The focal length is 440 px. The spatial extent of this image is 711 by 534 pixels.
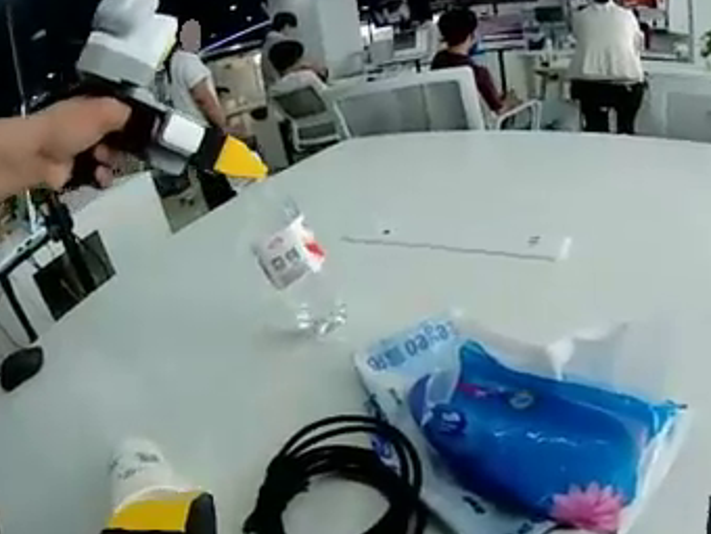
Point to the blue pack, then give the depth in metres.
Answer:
(530,428), 0.213 metres

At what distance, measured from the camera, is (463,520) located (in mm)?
214

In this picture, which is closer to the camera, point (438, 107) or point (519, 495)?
point (519, 495)

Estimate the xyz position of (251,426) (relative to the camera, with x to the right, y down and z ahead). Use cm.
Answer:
(-9.2, 13.1, 35.2)

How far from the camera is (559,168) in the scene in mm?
712

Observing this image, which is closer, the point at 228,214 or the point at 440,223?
the point at 440,223

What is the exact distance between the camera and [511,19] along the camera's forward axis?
393.7 cm

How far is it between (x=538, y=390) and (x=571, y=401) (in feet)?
0.072

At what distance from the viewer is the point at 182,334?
20.38 inches

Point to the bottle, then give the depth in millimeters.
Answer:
(293, 260), 380 millimeters

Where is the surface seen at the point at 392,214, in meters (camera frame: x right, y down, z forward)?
(0.056, -0.081, 0.679)

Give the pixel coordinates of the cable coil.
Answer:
(337, 495)

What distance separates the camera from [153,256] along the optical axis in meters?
0.820

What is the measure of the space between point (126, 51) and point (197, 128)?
0.083m

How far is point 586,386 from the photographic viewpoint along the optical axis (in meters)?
0.200

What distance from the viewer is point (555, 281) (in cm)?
41.6

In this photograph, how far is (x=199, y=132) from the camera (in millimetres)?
293

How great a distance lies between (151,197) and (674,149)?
235.8cm

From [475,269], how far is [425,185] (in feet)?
1.064

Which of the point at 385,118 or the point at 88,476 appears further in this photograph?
the point at 385,118
